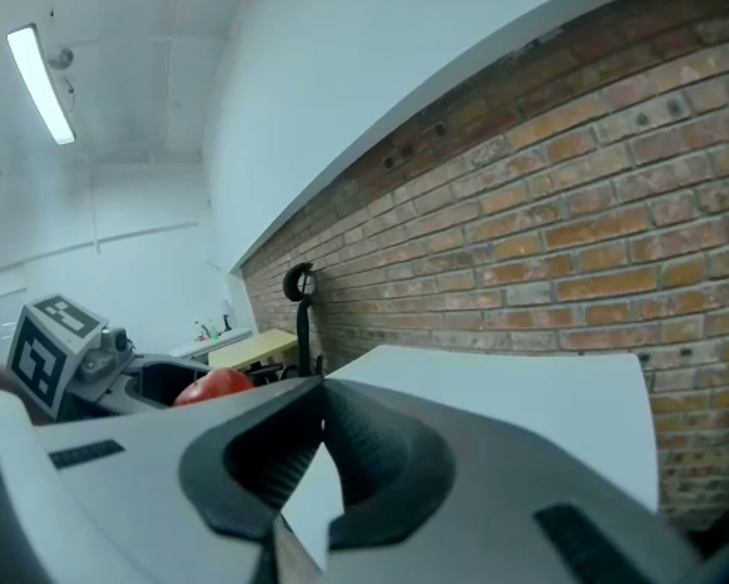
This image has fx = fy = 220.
Given the spot at column 487, row 131 and the apple at column 213, row 384, the farther one from the lens is the spot at column 487, row 131.
The z-distance from the camera to the spot at column 263, row 180 is 38.1 inches.
Along the camera's viewing axis, the spot at column 187, row 187 is 74.2 inches out.
